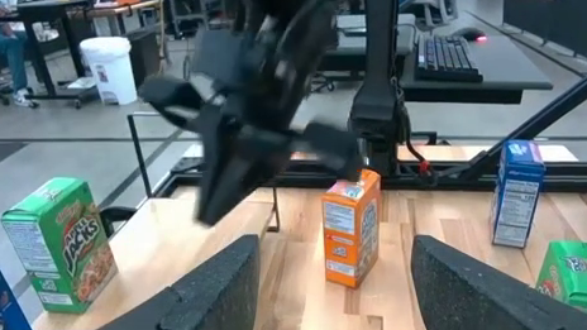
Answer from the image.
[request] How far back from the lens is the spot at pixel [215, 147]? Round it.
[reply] Depth: 31cm.
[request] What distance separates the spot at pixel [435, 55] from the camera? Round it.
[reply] Estimated at 112cm.
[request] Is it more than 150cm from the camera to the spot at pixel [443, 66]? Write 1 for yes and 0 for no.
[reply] 0
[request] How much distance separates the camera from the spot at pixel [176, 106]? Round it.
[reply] The spot at pixel [176, 106] sits about 34cm away.
